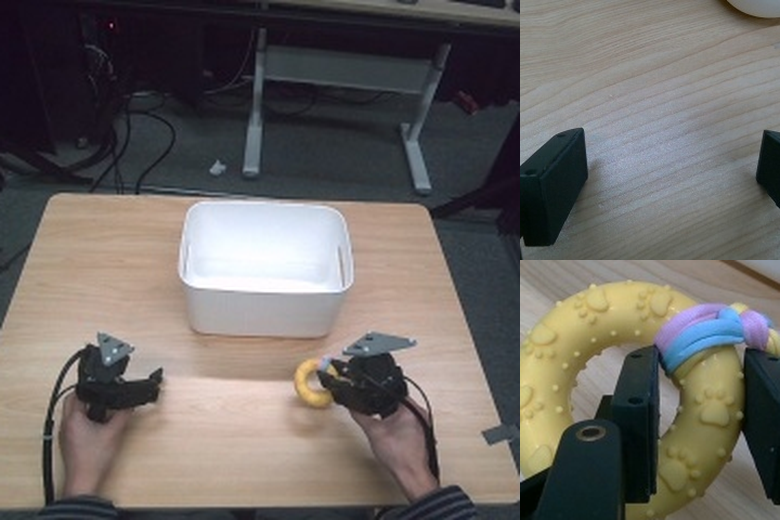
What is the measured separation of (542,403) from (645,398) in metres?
0.038

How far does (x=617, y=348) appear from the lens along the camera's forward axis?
0.591 ft

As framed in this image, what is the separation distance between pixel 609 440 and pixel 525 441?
0.127ft

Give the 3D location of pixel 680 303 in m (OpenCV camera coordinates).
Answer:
(0.009, -0.026, 0.107)

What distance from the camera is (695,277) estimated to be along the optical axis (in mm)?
192

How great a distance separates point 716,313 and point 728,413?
3.0 cm

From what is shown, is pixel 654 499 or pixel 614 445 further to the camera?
pixel 654 499

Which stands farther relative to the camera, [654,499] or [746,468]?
[746,468]

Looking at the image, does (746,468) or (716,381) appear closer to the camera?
(716,381)

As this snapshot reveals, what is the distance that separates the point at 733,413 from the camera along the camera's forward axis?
9.5 centimetres

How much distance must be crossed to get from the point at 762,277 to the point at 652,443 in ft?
0.478

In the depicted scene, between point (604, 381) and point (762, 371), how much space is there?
100mm

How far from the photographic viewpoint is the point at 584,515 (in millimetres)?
54

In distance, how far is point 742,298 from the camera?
7.25 inches

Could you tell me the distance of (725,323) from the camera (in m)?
0.096

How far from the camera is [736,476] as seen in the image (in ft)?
0.500

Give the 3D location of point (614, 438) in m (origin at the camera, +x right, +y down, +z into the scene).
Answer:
(-0.007, 0.009, 0.071)

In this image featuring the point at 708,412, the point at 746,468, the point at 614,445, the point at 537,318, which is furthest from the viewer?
the point at 537,318

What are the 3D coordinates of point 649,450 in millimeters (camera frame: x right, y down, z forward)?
(0, 13, 78)

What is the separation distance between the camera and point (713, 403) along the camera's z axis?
0.094m

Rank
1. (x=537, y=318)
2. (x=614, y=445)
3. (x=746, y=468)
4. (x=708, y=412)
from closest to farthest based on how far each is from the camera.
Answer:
(x=614, y=445)
(x=708, y=412)
(x=746, y=468)
(x=537, y=318)

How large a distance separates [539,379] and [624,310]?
3.2cm

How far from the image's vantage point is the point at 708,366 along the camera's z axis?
9.6cm
